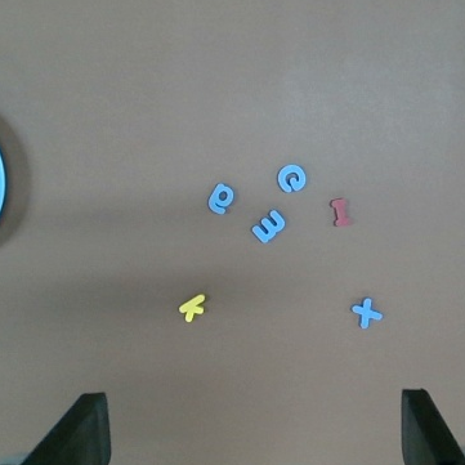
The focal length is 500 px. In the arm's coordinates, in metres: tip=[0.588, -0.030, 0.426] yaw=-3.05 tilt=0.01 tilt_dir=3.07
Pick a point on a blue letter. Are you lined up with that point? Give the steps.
Blue letter: at (267, 228)
Spot straight below the gripper: (271, 225)
Offset right in the image ≈ -0.005 m
Offset up in the image ≈ -0.004 m
Image right, in the arm's axes = (cos(yaw), sin(yaw)) = (cos(-3.05), sin(-3.05)) = (-0.996, -0.091)
Image up, in the arm's axes = (-sin(yaw), cos(yaw)) = (0.091, -0.996)
Move = offset right × image right + offset up × image up = -0.005 × (-0.996, -0.091) + (-0.004) × (0.091, -0.996) = (0.005, 0.004) m
New position = tip + move = (0.588, -0.030) + (0.005, 0.004) = (0.593, -0.026) m
Distance to move = √(0.005² + 0.004²) = 0.006 m
Lined up (within 0.02 m)? 0.006 < 0.02, so yes
